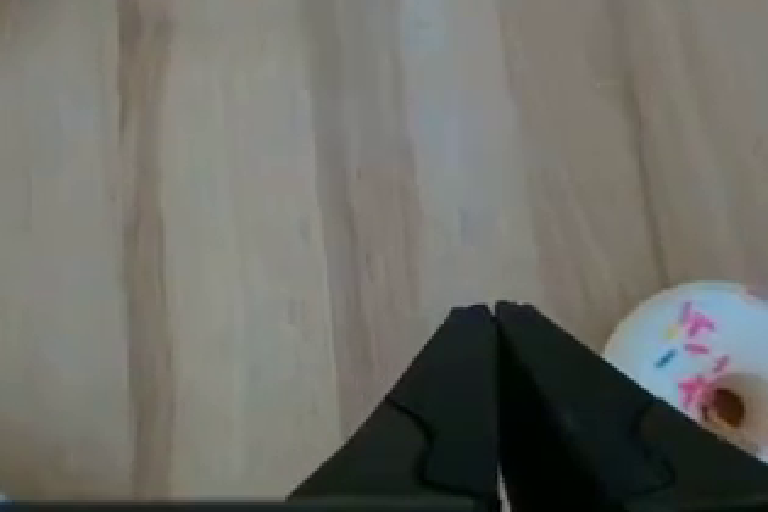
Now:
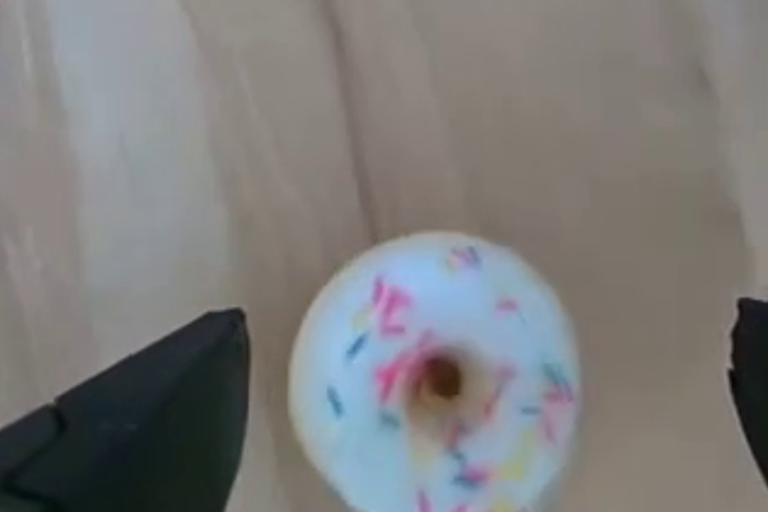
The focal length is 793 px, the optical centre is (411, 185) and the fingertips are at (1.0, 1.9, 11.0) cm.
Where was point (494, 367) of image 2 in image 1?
out of view
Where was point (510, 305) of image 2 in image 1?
out of view
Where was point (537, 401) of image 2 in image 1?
out of view
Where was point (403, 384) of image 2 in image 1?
[699, 400]
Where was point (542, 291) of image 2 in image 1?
out of view
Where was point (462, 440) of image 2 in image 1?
[755, 454]
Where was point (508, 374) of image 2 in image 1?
out of view
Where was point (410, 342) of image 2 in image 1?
[709, 365]
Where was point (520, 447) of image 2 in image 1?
out of view
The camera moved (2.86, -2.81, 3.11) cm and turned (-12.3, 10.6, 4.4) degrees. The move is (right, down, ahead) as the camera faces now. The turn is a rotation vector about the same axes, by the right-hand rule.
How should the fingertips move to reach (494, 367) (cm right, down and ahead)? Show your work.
Same point in image 1: out of view, so can't triangulate
Depth ≈ 12.7 cm
Right of the camera = (x − centre x) × depth / focal length = (494 − 411) × 12.7 / 793 = 1.3 cm
Down from the camera = (y − centre y) × depth / focal length = (367 − 185) × 12.7 / 793 = 2.9 cm
From the fingertips = (right, down, depth) − fingertips = (1.3, 2.9, 12.7) − (1.0, 1.9, 11.0) = (0.3, 1.0, 1.7) cm
Is that point where the fingertips would close? maybe
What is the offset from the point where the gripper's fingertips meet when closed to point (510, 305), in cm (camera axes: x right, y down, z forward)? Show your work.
Same point in image 1: out of view, so can't triangulate
Depth ≈ 12.7 cm
Right of the camera = (x − centre x) × depth / focal length = (510 − 411) × 12.7 / 793 = 1.6 cm
Down from the camera = (y − centre y) × depth / focal length = (305 − 185) × 12.7 / 793 = 1.9 cm
From the fingertips = (right, down, depth) − fingertips = (1.6, 1.9, 12.7) − (1.0, 1.9, 11.0) = (0.6, 0.0, 1.7) cm
Is that point where the fingertips would close? no
